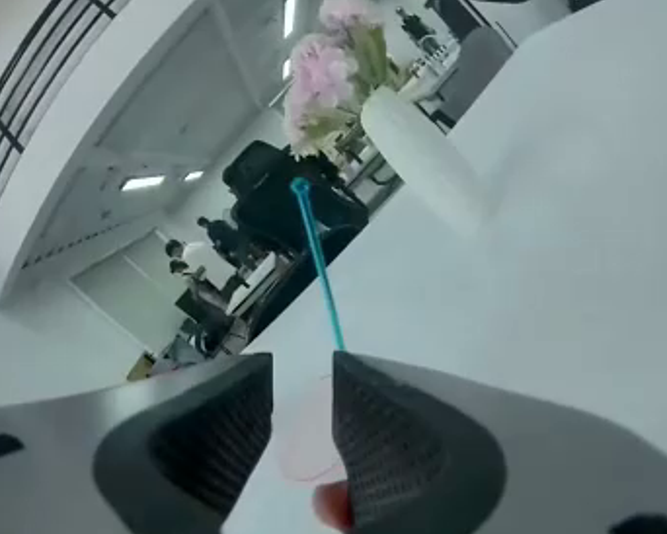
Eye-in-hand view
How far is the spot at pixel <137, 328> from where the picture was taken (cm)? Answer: 370.3 centimetres.
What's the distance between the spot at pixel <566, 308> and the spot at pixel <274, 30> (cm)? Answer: 464.0 centimetres.
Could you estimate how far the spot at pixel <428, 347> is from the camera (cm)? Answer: 27.9 centimetres.
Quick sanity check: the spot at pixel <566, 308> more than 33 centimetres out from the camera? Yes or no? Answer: No.
